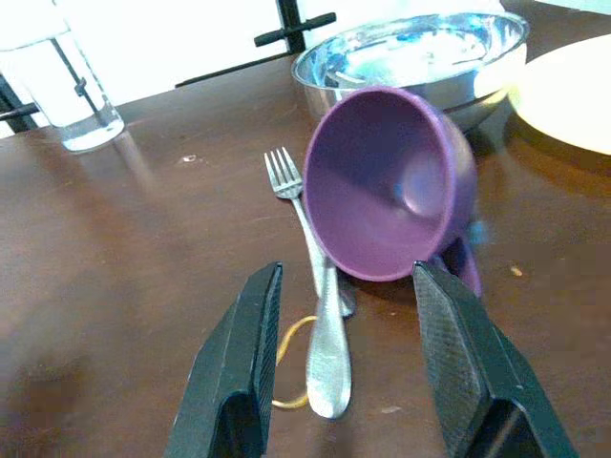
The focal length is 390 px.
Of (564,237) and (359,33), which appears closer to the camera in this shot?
(564,237)

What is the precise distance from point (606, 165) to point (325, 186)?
6.70 inches

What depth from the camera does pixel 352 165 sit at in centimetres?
20.9

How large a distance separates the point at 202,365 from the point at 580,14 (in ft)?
1.78

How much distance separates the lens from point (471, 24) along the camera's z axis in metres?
0.31

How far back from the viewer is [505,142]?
27.6 cm

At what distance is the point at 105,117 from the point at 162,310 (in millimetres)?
339

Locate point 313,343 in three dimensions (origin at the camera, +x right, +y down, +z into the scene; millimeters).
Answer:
(4, 55, 180)

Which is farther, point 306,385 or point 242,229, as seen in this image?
point 242,229

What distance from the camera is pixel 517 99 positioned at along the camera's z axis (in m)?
0.27

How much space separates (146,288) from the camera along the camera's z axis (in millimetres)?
249

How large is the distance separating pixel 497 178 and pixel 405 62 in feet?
0.45

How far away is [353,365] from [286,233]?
107 millimetres

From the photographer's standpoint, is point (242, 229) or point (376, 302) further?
point (242, 229)

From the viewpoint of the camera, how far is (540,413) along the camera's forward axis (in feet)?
0.21

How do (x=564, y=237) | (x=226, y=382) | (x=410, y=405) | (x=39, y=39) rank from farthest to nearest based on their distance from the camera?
(x=39, y=39), (x=564, y=237), (x=410, y=405), (x=226, y=382)

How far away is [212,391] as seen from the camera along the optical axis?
67 millimetres

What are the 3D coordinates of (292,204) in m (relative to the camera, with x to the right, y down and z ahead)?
(-0.009, -0.014, 0.278)

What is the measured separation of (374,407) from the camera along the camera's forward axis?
6.07 inches

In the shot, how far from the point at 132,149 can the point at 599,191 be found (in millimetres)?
432

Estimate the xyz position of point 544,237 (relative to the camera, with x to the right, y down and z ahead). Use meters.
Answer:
(0.126, 0.007, 0.203)

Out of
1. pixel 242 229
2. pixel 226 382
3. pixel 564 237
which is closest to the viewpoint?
pixel 226 382

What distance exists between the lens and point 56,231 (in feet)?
1.08
